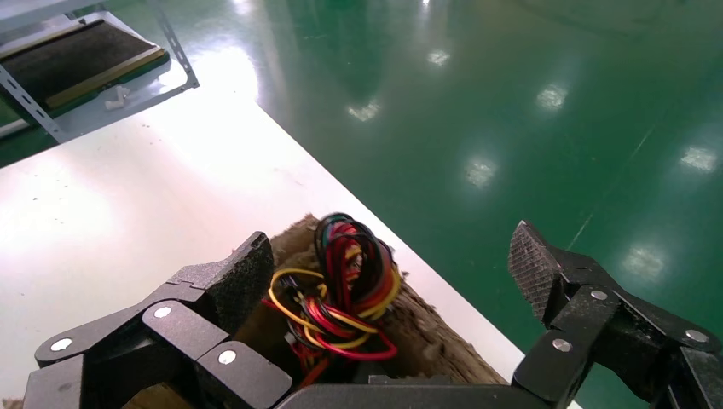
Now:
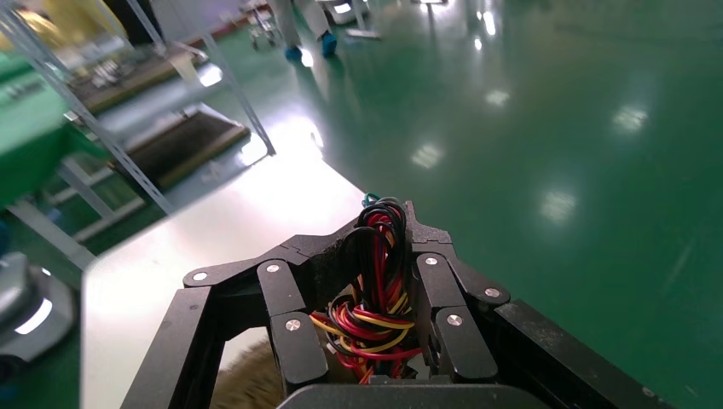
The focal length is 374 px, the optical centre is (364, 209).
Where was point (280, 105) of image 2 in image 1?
[209, 31]
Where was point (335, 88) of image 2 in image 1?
[273, 20]
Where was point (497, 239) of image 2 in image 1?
[423, 200]
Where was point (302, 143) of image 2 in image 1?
[232, 78]
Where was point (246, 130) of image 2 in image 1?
[164, 53]
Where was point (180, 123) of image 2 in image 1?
[75, 31]
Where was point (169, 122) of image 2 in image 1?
[61, 28]
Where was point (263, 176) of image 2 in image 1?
[182, 112]
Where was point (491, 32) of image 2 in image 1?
out of view
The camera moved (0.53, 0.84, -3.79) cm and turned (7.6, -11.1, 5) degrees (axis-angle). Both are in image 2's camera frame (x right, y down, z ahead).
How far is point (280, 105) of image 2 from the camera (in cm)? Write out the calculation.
Same point in image 1: (209, 31)
Lens distortion: small
With the camera's turn undone = (209, 31) rotated by (-7.6, 11.1, -5) degrees = (283, 106)
Disparity in x = 283 - 280 = 3 px, too small to triangulate
Depth ≈ 295.4 cm
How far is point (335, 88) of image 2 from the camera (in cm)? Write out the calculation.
Same point in image 1: (273, 20)
Lens distortion: small
With the camera's turn undone = (273, 20) rotated by (-7.6, 11.1, -5) degrees = (337, 88)
Disparity in x = 337 - 335 = 2 px, too small to triangulate
Depth ≈ 288.6 cm
